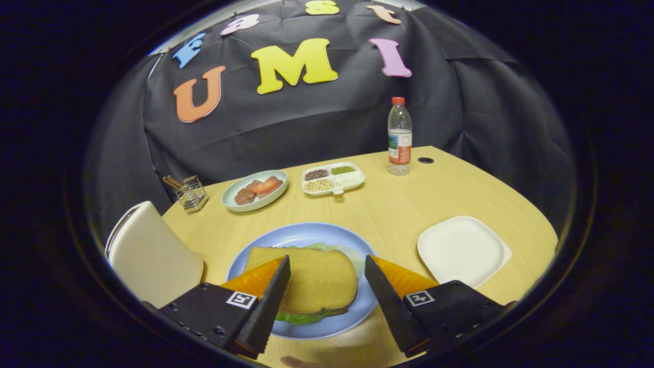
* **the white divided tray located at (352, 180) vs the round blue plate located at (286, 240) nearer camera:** The round blue plate
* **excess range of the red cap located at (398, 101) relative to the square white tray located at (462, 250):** 6.2in
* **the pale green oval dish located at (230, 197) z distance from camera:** 16.5in
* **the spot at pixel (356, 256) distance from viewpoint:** 7.6in
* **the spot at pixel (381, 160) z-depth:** 21.7in
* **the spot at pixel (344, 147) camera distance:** 28.6in
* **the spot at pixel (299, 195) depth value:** 16.3in
